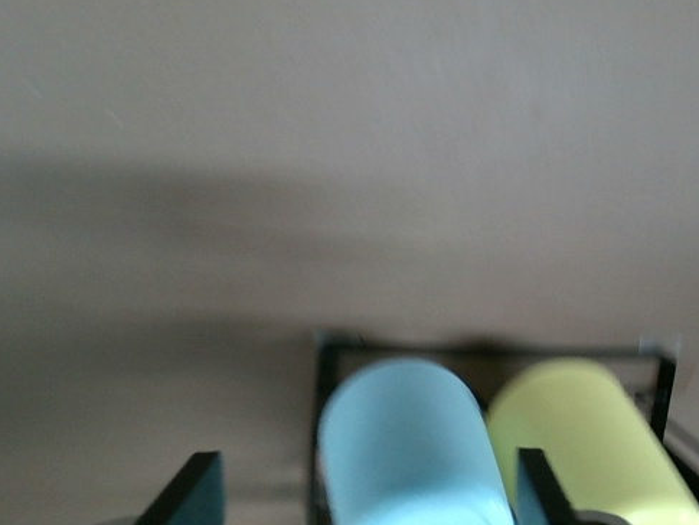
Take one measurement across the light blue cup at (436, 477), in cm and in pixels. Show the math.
Real span ≈ 6.5 cm
Edges: (328, 503), (495, 464)
Span in the image = √((495 - 328)² + (503 - 464)²) = 171 px
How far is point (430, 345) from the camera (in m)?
0.344
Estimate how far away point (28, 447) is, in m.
0.314
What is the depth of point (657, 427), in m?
0.382
